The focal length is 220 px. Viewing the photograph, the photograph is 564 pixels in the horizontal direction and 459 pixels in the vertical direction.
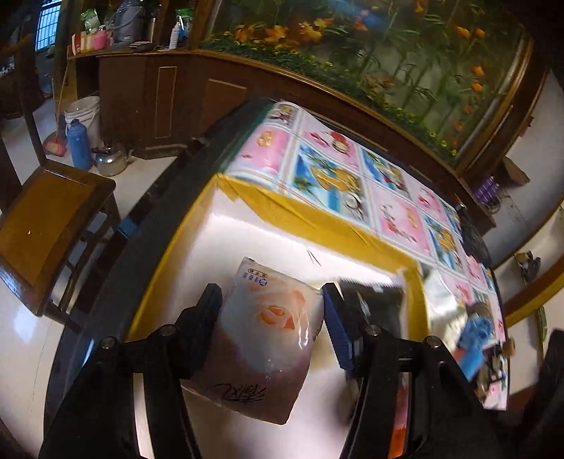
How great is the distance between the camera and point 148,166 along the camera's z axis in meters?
1.201

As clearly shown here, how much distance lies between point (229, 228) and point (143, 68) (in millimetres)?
1190

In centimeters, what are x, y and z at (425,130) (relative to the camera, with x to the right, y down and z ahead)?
(93.9, -61.0, 97.1)

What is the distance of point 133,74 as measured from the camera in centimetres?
76.8

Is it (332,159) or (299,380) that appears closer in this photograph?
(299,380)

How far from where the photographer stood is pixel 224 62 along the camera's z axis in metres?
0.855

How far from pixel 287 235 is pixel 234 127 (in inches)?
8.47

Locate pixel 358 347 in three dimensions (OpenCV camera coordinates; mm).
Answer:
(32, 43, 68)

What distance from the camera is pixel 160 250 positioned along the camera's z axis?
0.542ft

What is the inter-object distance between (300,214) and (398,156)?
4.023 ft

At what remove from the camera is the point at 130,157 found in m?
1.183

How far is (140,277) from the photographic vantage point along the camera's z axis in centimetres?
14.6

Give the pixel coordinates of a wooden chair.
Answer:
(46, 218)

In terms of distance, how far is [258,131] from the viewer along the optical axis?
12.48 inches

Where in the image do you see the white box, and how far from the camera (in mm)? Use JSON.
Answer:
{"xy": [197, 253], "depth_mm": 164}

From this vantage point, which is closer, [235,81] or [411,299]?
[411,299]

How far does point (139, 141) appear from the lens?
3.642 ft

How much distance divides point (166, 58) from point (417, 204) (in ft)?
4.166

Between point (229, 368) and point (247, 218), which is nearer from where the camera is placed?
point (229, 368)
